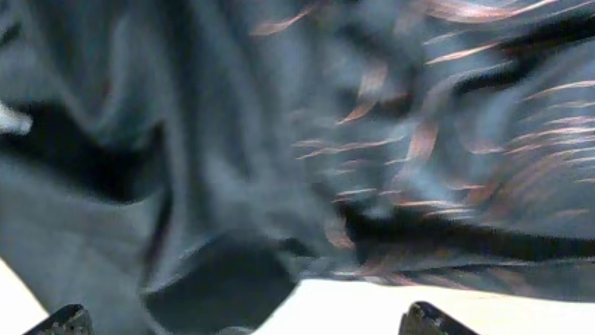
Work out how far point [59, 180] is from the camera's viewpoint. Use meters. 0.127 m or so.
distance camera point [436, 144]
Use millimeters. Somewhere near 186 mm.
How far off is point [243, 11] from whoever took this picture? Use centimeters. Depth: 12.6 cm.
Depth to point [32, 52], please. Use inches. About 4.8 in from the camera.
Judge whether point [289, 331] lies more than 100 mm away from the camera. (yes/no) yes
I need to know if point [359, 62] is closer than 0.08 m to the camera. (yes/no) no
